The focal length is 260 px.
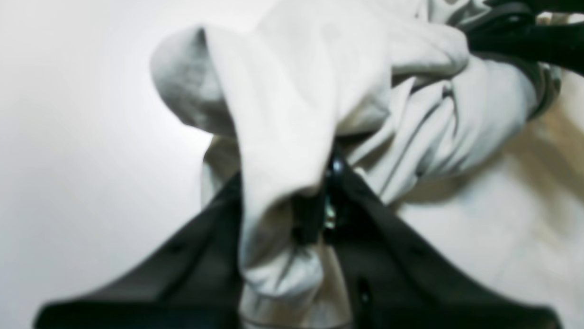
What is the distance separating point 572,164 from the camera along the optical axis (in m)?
0.205

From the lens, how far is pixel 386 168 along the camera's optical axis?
131 mm

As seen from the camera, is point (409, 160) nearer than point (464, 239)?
Yes

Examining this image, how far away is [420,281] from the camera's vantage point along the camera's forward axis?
52 millimetres

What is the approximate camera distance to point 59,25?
0.581 feet

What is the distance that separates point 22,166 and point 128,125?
0.064 metres

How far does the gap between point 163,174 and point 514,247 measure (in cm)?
25.5

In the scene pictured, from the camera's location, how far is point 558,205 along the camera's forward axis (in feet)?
0.643

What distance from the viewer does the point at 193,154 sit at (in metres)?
0.171

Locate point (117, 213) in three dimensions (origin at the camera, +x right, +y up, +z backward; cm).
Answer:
(-10.7, -3.0, -15.8)

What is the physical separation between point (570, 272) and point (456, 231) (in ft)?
0.328

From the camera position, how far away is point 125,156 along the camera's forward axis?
0.544 ft

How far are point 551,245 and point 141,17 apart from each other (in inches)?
13.74

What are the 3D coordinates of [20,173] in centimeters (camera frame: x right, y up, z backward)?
(-16.4, -0.5, -15.6)

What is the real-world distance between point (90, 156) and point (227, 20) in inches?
5.22

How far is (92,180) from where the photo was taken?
16.0 centimetres

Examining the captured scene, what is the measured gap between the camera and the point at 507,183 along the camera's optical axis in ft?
0.638

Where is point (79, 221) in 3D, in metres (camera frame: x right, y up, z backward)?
(-0.127, -0.034, -0.155)

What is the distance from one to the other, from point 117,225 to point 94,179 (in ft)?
0.106

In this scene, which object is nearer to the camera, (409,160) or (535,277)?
(409,160)
